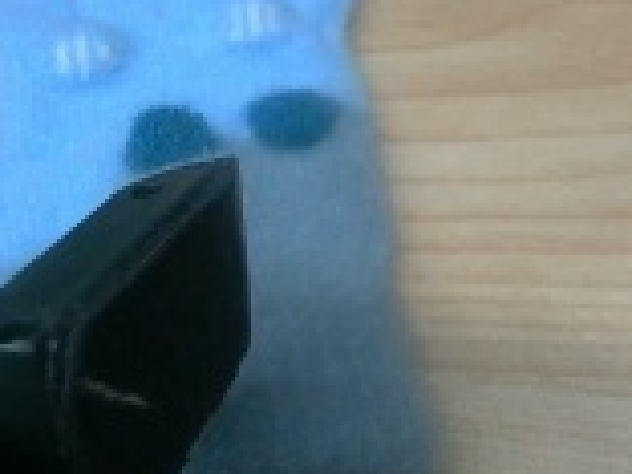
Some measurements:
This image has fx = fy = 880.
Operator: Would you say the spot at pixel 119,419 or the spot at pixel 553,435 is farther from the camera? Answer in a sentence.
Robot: In terms of distance to the camera, between the spot at pixel 119,419 and the spot at pixel 553,435 the larger belongs to the spot at pixel 553,435.
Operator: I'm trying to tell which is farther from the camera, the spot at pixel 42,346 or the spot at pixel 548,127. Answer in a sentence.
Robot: Comparing the spot at pixel 548,127 and the spot at pixel 42,346, the more distant object is the spot at pixel 548,127.
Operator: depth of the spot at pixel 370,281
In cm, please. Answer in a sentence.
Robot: Looking through the camera, the spot at pixel 370,281 is about 12.4 cm away.
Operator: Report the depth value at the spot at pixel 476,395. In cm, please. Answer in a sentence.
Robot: Seen from the camera, the spot at pixel 476,395 lies at a depth of 12.4 cm.
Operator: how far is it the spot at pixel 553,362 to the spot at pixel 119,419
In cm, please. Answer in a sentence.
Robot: The spot at pixel 119,419 lies at a distance from the spot at pixel 553,362 of about 7.0 cm.
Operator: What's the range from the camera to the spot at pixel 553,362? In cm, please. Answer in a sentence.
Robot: The z-distance from the camera to the spot at pixel 553,362 is 12.6 cm.
